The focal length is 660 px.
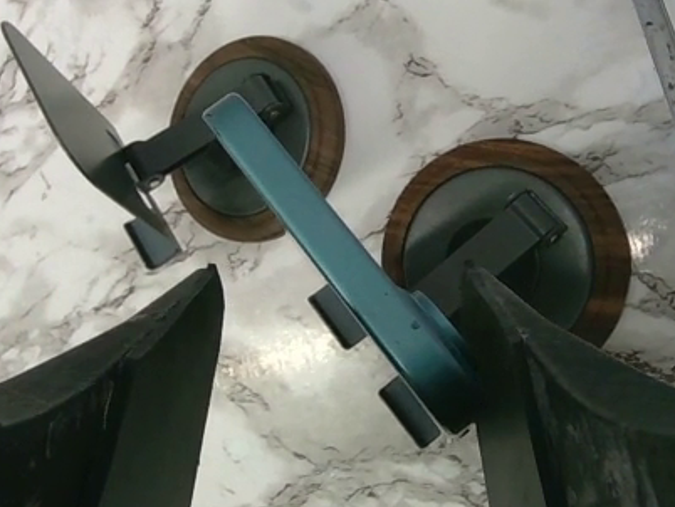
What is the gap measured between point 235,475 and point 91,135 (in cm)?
16.6

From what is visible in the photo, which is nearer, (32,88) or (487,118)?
(32,88)

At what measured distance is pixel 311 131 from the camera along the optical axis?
0.912 ft

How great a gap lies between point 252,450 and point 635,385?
24.6cm

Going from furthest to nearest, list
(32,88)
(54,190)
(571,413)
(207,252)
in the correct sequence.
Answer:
(54,190) → (207,252) → (32,88) → (571,413)

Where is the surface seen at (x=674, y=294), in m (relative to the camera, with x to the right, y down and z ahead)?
(0.117, 0.014, 0.224)

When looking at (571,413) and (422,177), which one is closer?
(571,413)

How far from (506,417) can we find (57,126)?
0.514 ft

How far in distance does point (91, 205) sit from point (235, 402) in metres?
0.132

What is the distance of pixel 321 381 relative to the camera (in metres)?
0.289

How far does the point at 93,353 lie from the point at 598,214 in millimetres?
182

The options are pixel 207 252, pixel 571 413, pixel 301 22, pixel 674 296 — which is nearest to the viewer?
pixel 571 413

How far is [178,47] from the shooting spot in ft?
1.068

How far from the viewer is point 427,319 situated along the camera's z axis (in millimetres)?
99

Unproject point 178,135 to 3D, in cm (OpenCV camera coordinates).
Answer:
(-6.5, -4.9, 27.0)

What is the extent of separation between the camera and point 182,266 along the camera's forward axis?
0.324 meters

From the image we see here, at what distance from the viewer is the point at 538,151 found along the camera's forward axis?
9.42 inches

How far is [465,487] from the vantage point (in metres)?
0.260

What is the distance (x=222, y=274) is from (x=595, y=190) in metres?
0.171

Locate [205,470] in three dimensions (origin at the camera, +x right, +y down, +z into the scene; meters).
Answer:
(-0.061, 0.101, 0.318)

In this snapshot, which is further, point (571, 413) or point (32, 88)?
point (32, 88)

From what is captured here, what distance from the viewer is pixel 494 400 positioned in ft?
0.366

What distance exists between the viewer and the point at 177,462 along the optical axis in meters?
0.117
